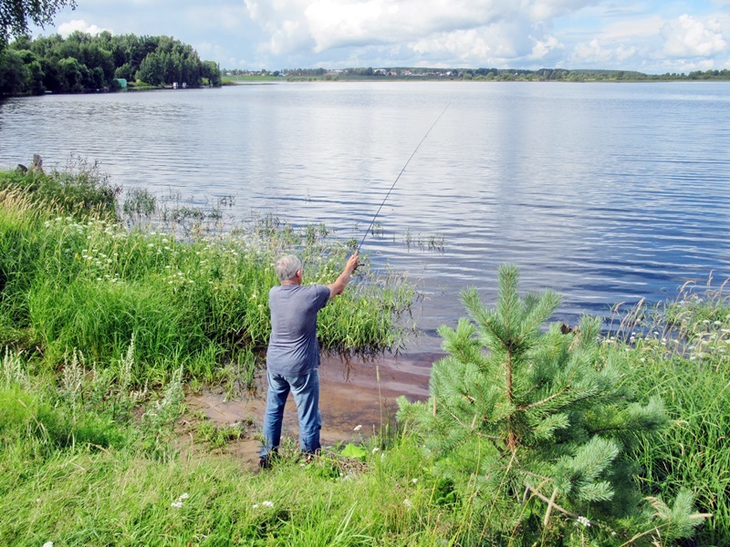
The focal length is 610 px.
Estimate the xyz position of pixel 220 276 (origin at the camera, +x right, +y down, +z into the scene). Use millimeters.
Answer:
(-2517, 56, 10625)

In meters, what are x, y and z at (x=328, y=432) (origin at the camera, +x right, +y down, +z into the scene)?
(-0.45, 1.97, 7.57)

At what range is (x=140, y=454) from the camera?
5.33 metres

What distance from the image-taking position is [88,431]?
17.8 ft

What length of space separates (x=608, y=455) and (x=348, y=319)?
24.7 feet

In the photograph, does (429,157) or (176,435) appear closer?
(176,435)

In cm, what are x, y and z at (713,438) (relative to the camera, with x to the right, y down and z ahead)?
(307, 145, 539)

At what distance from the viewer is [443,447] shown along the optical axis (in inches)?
150

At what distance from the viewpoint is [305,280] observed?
37.2ft

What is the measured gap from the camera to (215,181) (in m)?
28.9

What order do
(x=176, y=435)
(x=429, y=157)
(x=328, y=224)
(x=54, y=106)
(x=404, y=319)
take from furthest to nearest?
(x=54, y=106) → (x=429, y=157) → (x=328, y=224) → (x=404, y=319) → (x=176, y=435)

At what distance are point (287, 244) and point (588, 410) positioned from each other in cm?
1267

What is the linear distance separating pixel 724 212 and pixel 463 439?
22.9 m

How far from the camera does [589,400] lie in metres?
3.59

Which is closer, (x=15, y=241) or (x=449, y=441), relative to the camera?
(x=449, y=441)

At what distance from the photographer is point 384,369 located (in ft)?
32.3

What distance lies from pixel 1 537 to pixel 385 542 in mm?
2303

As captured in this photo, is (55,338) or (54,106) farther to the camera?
(54,106)

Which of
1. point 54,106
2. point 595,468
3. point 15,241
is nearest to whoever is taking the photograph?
point 595,468

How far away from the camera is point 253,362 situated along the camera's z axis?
9.33m

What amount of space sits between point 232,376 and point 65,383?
2674mm

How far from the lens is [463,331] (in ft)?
13.0

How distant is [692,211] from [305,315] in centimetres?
2142
